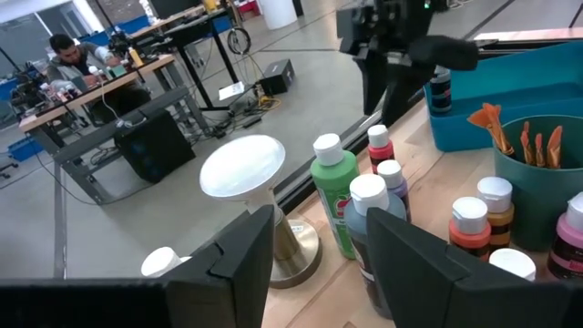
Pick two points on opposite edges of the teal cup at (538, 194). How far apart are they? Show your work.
Real size: about 13.5 cm
Endpoints: (538, 116), (538, 251)
Size in pixels = 251 - 116 = 135 px
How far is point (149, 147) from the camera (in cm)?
240.9
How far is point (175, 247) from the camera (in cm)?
181.5
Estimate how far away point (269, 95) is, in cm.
331.8
